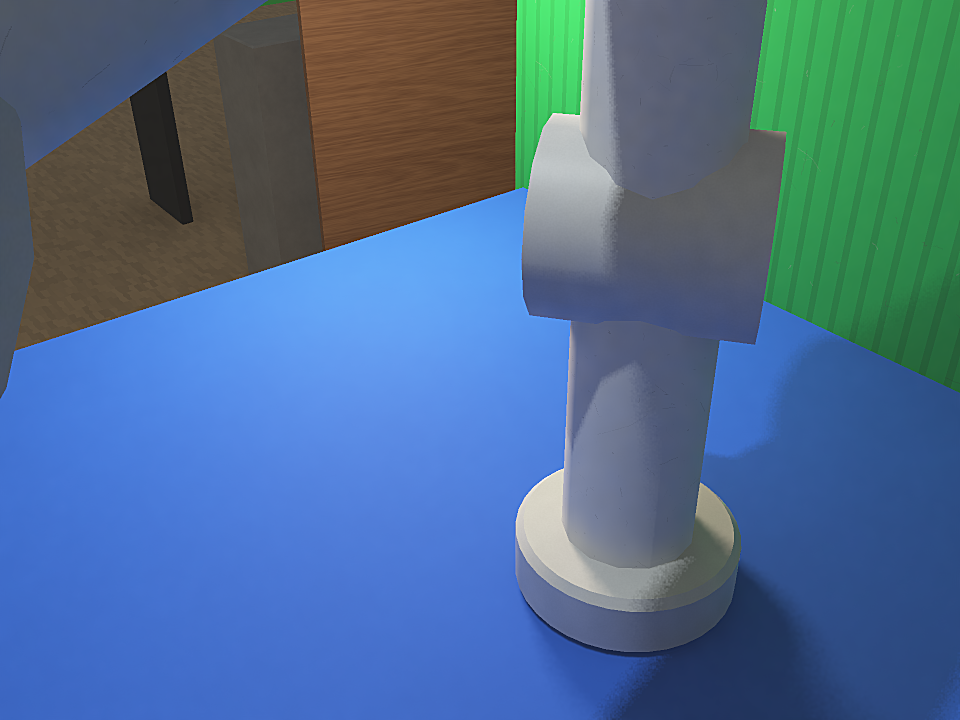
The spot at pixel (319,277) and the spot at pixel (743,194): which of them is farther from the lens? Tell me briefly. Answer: The more distant is the spot at pixel (319,277).
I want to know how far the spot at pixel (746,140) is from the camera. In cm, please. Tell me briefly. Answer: About 37.8 centimetres.
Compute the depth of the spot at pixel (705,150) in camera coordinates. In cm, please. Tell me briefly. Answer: Looks like 36.5 centimetres.
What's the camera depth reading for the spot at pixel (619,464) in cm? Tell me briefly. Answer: I'd estimate 44.3 centimetres.
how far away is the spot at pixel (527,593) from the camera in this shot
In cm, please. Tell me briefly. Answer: Estimated at 49.5 centimetres.
